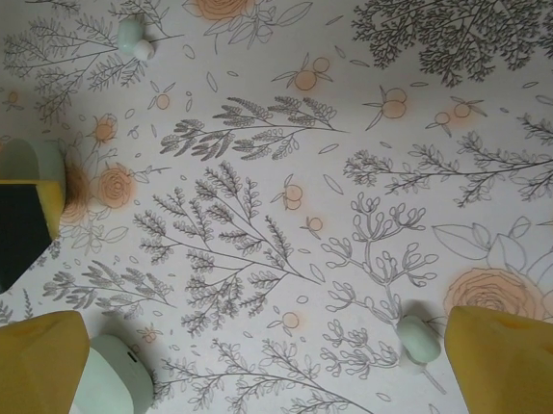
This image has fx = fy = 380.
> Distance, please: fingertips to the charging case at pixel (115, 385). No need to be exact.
17 centimetres.
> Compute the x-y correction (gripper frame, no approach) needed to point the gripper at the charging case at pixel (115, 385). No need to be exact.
Left 9 centimetres, then down 13 centimetres.
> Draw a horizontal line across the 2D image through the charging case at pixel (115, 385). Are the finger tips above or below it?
Above.
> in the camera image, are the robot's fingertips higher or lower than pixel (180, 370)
Higher.
